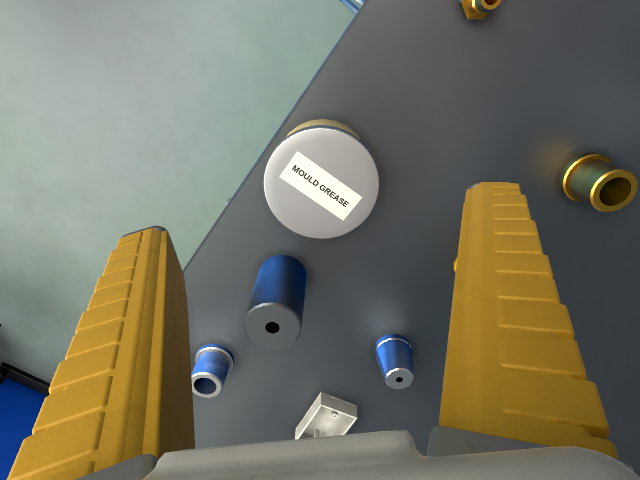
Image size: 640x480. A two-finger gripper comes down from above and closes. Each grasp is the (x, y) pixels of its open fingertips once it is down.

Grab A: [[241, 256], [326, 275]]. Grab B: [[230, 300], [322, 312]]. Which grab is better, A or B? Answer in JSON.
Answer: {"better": "B", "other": "slips"}

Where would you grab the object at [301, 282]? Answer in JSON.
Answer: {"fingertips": [[236, 293], [318, 308]]}

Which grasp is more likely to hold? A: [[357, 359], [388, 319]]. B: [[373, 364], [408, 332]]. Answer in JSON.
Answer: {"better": "B", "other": "slips"}

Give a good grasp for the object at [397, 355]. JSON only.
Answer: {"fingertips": [[363, 356], [421, 345]]}

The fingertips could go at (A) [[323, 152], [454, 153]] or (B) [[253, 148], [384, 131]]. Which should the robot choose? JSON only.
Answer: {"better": "B", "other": "finger_hits_object"}

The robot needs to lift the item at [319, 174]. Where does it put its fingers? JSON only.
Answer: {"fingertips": [[256, 168], [385, 176]]}

